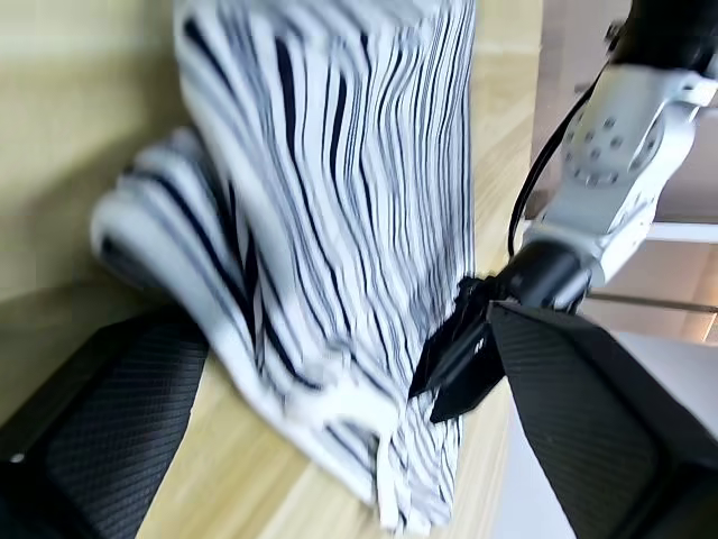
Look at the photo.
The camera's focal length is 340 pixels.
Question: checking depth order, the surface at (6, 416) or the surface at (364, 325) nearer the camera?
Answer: the surface at (6, 416)

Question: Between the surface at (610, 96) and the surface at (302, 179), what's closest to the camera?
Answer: the surface at (302, 179)

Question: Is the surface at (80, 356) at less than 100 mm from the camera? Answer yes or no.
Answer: yes

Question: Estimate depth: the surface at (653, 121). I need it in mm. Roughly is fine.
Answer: 191 mm

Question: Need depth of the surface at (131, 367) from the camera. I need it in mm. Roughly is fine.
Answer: 68 mm

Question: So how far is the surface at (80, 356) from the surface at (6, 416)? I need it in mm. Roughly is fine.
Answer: 20 mm

